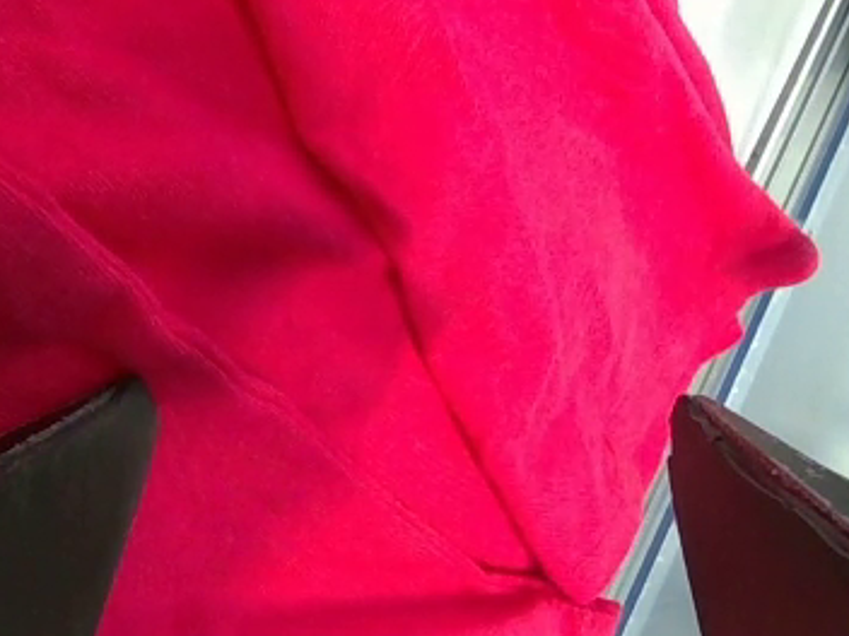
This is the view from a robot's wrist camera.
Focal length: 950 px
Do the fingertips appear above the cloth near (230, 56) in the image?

No.

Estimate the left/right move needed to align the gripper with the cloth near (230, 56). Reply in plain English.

I'd say 2.7 cm to the left.

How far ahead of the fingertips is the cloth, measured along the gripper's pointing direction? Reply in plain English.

I'd say 3.9 cm.

